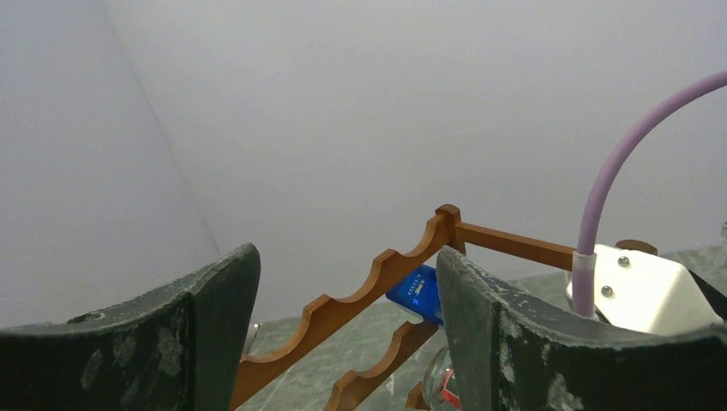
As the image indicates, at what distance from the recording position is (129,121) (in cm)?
56.3

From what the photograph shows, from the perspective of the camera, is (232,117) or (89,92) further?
(232,117)

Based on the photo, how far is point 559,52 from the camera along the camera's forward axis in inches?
22.43

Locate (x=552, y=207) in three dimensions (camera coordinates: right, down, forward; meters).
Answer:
(0.345, 0.000, 0.669)

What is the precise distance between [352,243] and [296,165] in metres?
0.18

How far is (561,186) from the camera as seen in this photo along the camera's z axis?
0.65 m

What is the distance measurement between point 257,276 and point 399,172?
0.53m

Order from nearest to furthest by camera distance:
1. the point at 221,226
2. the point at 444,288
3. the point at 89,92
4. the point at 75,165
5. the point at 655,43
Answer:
the point at 444,288
the point at 75,165
the point at 89,92
the point at 655,43
the point at 221,226

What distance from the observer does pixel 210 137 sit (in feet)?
2.13

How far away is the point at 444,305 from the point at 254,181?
599 millimetres

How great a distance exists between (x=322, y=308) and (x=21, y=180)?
34.0cm

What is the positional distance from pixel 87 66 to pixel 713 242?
1.07 metres

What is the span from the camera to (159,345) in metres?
0.07

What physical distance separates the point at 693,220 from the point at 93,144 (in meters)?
0.98

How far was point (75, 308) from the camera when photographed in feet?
1.34

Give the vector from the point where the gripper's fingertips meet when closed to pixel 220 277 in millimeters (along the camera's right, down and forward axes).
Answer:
(-35, 3, -43)

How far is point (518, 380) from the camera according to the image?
2.78 inches

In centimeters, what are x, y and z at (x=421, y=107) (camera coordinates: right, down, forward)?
(9.8, -16.7, 61.4)

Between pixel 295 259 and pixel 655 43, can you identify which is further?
pixel 295 259

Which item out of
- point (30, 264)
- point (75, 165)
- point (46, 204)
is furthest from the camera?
point (75, 165)

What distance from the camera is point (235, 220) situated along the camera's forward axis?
2.343 ft

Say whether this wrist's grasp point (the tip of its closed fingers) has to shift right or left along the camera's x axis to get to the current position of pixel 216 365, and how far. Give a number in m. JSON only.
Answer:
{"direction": "left", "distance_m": 0.035}

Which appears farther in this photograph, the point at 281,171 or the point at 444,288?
the point at 281,171

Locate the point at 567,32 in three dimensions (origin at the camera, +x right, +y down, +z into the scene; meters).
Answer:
(0.312, -0.268, 0.557)

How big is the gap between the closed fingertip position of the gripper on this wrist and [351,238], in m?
0.57

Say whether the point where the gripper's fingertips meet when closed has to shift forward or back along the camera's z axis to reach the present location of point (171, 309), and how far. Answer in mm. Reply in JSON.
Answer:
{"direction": "back", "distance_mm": 67}

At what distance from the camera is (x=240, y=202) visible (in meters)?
0.70
